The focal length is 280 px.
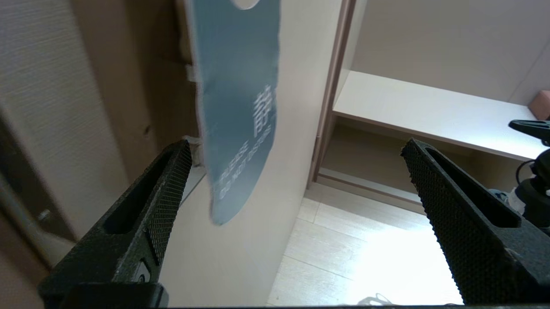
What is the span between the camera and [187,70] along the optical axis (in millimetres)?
143

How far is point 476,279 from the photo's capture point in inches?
2.98

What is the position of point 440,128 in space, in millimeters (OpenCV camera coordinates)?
(681, -106, 1154)

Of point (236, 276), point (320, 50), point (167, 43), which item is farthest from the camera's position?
point (320, 50)

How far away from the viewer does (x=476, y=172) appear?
1.382 metres

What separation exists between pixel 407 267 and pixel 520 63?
40.66 inches

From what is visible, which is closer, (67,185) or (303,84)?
(67,185)

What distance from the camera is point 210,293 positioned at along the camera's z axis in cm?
35.8

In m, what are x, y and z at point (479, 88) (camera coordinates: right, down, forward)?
(0.989, -0.321, 1.354)

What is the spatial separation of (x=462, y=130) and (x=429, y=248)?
511 mm

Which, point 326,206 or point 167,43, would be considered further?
point 326,206

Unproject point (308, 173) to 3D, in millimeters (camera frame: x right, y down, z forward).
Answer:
(152, 86, 1266)

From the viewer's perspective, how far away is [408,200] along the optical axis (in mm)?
1311

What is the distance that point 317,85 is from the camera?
0.850m

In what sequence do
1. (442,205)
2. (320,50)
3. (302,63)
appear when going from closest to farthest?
(442,205) → (302,63) → (320,50)

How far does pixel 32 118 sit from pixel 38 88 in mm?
12

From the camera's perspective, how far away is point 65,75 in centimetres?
10.8

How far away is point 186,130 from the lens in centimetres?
15.5

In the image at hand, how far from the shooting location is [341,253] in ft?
3.788

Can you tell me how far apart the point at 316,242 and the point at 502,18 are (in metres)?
1.225

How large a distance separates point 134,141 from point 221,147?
42 millimetres

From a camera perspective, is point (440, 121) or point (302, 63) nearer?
point (302, 63)

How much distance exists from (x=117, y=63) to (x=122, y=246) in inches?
3.09
